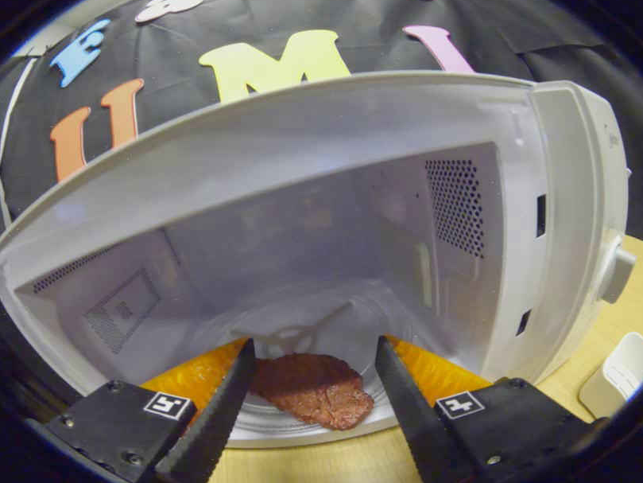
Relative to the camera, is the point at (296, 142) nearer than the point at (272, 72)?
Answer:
Yes.
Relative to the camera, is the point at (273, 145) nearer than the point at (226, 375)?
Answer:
Yes.
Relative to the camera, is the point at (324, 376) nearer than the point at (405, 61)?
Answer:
Yes.
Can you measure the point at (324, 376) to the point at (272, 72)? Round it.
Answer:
Roughly 65cm.
